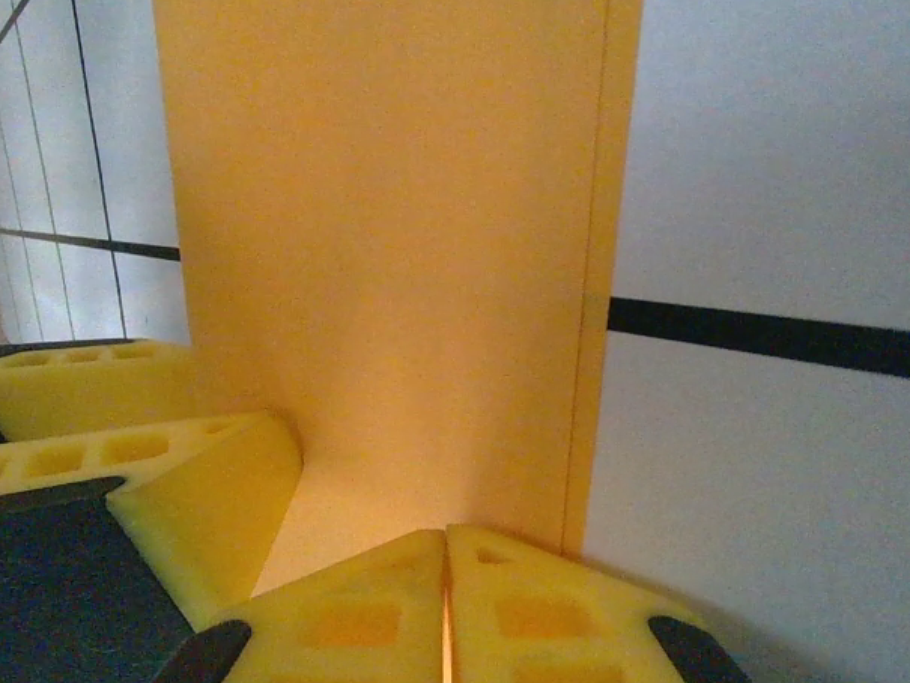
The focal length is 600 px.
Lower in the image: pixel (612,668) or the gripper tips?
Pixel (612,668).
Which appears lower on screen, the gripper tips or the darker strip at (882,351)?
The gripper tips.
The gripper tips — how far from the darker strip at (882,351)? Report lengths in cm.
6.5 cm.
